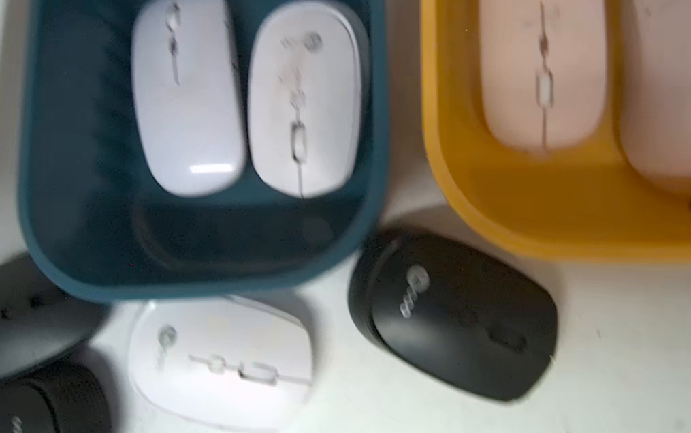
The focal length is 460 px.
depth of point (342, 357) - 23.2 cm
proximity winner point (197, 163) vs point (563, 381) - point (563, 381)
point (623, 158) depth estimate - 21.4 cm
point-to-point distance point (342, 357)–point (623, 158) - 16.6 cm
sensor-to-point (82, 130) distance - 24.0 cm
